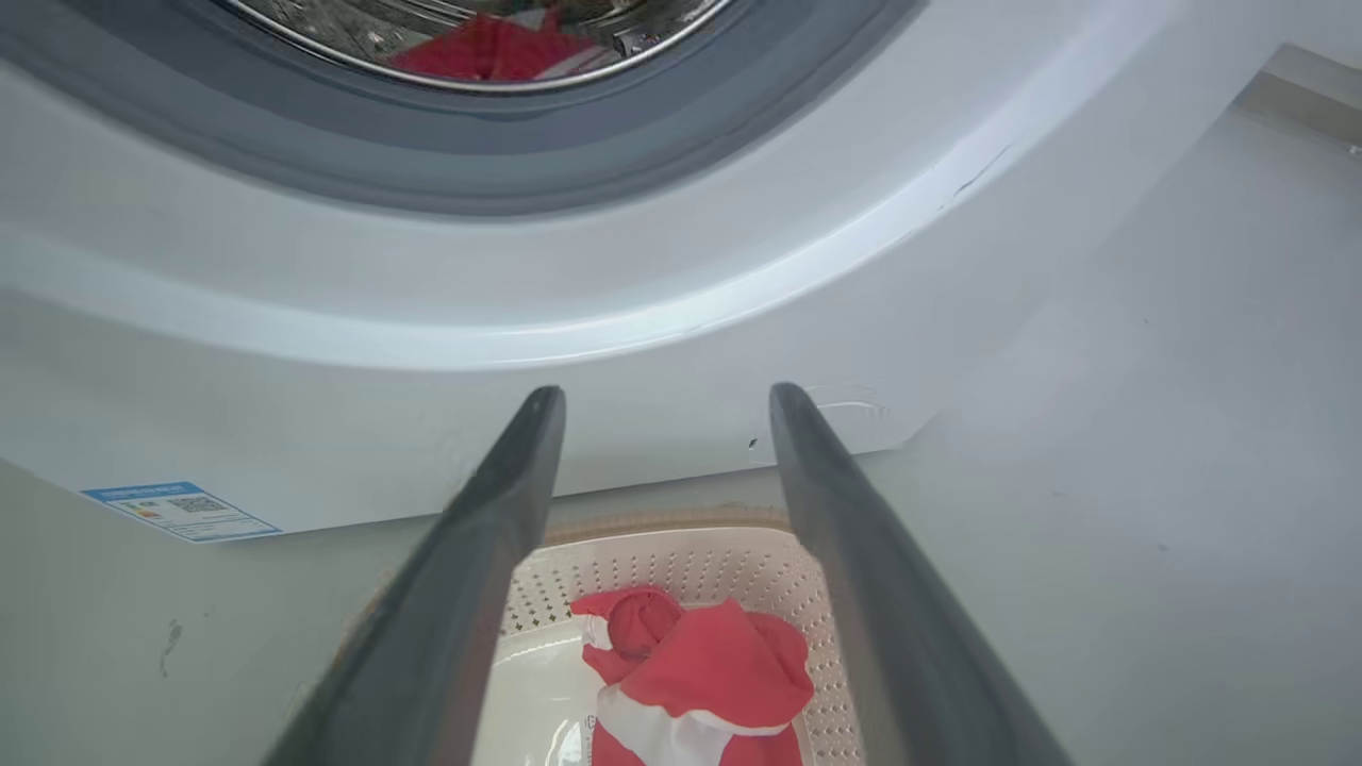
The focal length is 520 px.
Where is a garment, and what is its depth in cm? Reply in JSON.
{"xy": [707, 693], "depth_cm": 26.3}
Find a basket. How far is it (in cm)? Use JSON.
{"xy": [711, 562], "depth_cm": 34.2}
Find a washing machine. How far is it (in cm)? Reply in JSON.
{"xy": [380, 211], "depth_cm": 20.6}
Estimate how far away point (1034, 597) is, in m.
0.44
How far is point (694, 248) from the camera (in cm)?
24.8
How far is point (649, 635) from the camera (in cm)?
35.6
